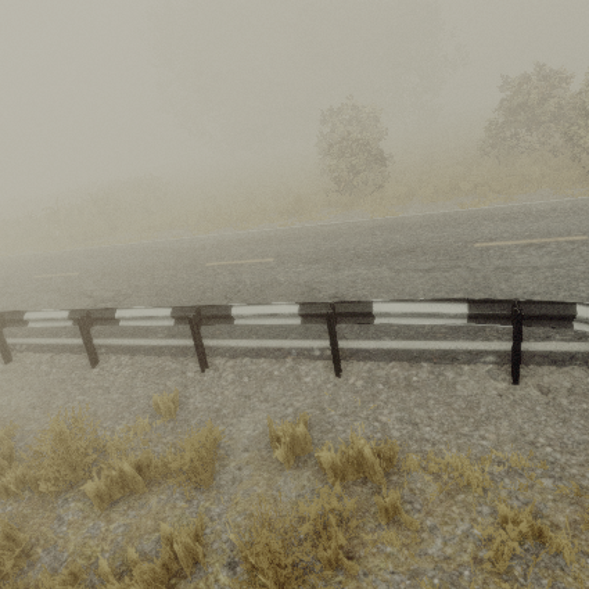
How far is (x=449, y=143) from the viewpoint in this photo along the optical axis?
25219 mm

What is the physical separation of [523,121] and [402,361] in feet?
51.0

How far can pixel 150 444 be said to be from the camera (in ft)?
16.6

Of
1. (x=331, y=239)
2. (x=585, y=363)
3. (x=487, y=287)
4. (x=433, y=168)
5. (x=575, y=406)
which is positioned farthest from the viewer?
(x=433, y=168)

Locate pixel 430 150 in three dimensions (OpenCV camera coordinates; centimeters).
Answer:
(744, -811, 2498)

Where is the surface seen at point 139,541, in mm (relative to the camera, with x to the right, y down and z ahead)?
(-1358, 2113, 3911)

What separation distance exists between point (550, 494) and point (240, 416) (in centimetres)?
301

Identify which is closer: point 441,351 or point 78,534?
point 78,534

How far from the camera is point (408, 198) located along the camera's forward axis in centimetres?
1539

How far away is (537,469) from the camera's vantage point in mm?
4133

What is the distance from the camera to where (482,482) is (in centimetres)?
398

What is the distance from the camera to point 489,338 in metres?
5.84

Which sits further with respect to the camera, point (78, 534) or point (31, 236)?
point (31, 236)

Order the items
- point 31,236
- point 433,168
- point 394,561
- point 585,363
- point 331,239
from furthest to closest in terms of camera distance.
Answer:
point 31,236, point 433,168, point 331,239, point 585,363, point 394,561

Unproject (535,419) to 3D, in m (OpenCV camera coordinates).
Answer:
(2.29, 1.17, 4.69)

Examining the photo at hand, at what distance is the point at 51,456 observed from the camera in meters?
4.31

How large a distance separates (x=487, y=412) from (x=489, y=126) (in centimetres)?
1641

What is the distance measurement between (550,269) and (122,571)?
6934 millimetres

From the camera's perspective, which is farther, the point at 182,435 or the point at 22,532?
the point at 182,435

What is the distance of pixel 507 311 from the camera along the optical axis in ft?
16.9

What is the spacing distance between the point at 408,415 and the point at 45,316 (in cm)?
597
